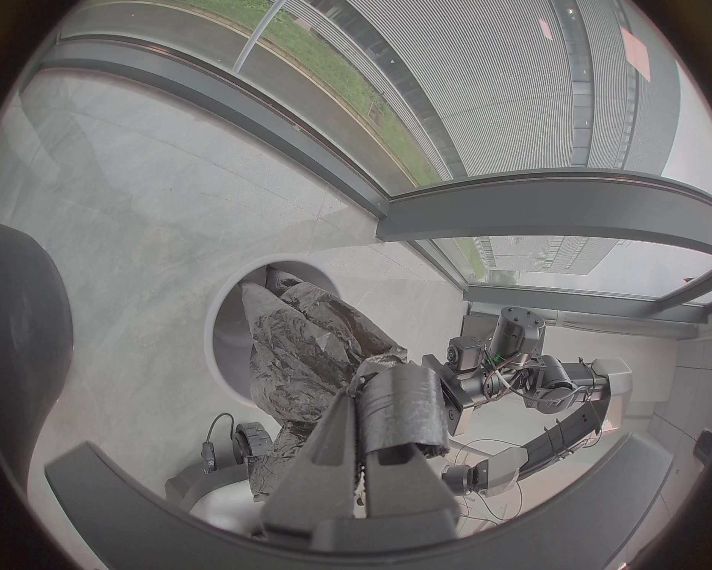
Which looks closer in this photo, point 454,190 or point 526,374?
point 526,374

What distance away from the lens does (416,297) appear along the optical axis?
105.1 centimetres

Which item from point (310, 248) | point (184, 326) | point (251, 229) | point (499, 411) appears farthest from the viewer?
point (499, 411)

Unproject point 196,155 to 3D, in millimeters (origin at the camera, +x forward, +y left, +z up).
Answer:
(308, 348, 284)

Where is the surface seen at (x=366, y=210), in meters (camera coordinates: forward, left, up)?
(0.714, -0.038, 0.278)

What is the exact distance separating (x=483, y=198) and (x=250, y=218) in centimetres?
64.5

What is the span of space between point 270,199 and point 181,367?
0.448 m

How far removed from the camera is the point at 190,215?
0.324m

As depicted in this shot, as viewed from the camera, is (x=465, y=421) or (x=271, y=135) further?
(x=271, y=135)

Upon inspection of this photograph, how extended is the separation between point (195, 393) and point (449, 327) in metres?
1.707

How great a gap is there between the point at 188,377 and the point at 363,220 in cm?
70.6

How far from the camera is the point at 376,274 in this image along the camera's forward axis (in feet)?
2.576

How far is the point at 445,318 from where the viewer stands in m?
1.472

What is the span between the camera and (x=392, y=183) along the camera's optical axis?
65.5 centimetres

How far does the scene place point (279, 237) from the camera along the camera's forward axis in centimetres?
48.5

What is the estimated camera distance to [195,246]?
0.340m

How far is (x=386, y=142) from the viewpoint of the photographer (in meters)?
0.473

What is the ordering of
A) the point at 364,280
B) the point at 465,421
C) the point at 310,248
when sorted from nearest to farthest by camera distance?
the point at 465,421 < the point at 310,248 < the point at 364,280

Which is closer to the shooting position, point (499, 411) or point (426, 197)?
point (426, 197)

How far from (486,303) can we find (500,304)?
0.754 ft

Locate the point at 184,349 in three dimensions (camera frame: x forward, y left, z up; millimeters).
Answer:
(328, 370, -138)

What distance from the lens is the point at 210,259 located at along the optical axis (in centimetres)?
36.6

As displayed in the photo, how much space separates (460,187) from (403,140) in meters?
0.245
